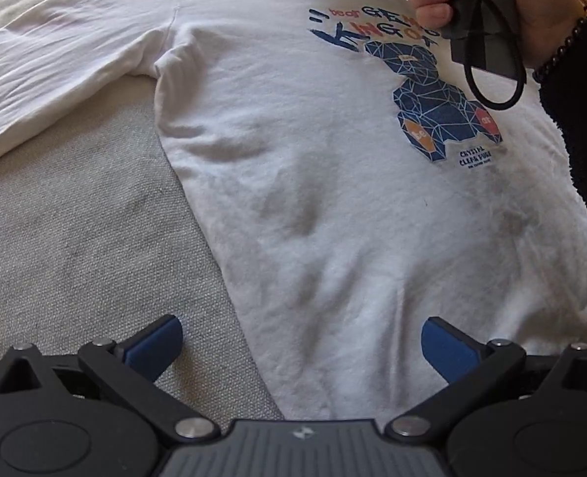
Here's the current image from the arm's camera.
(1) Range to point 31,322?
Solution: 133 millimeters
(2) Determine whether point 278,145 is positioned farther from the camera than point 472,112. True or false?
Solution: false
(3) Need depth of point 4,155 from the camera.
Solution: 155 millimeters
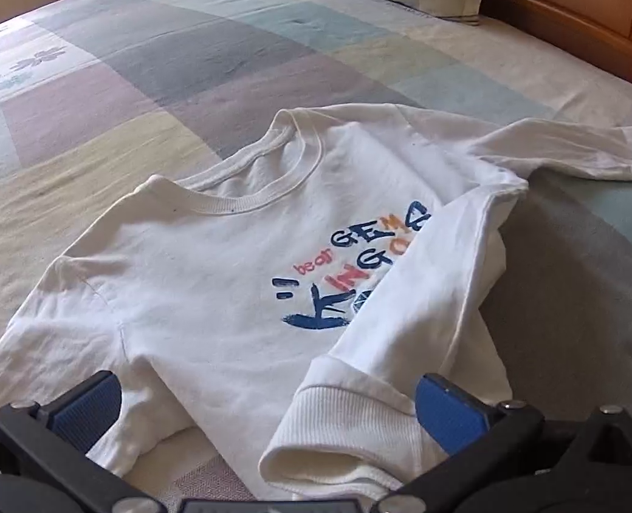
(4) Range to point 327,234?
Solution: 341 millimeters
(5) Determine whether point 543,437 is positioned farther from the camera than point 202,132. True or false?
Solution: false
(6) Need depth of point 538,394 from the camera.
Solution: 256 millimeters
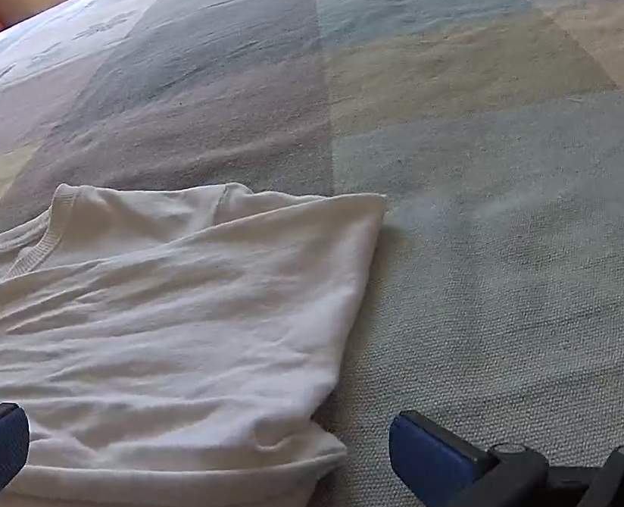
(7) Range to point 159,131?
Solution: 370 millimeters
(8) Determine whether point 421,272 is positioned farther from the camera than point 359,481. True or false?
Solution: true
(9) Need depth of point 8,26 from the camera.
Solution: 2179 millimeters
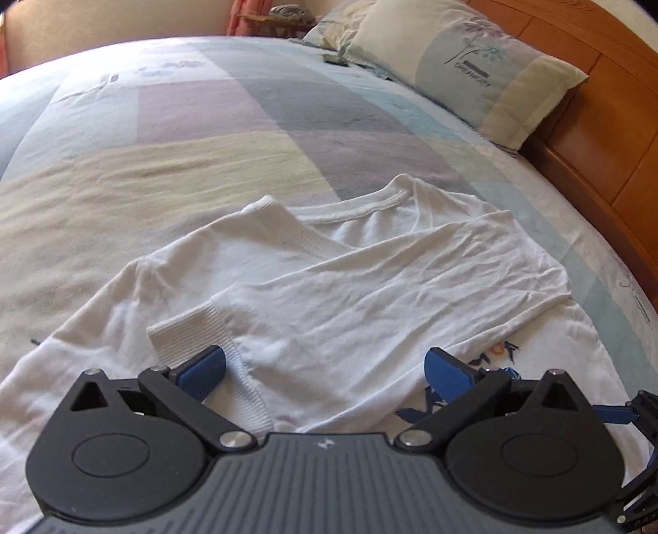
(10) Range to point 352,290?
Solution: 204 millimeters
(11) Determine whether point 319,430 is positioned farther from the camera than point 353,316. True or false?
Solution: false
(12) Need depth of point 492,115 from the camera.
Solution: 594 millimeters
